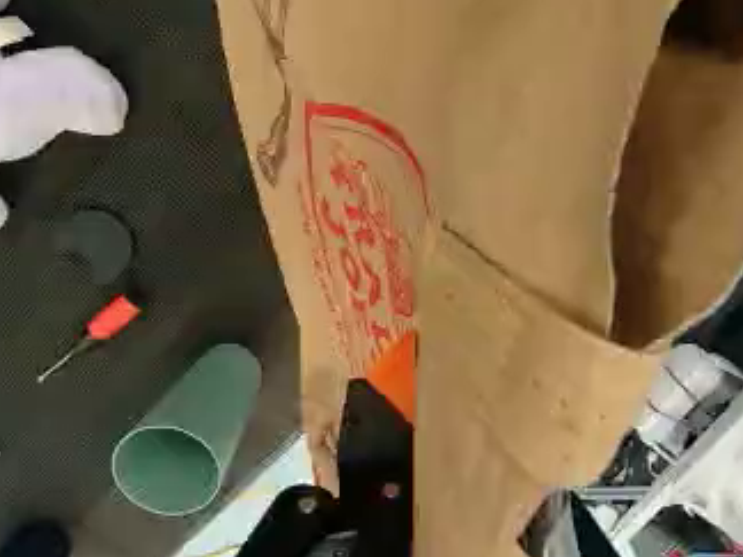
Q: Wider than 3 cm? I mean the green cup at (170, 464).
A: Yes.
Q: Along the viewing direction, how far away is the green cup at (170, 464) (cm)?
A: 48.3 cm.
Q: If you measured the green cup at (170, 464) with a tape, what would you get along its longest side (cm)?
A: 16.1 cm.
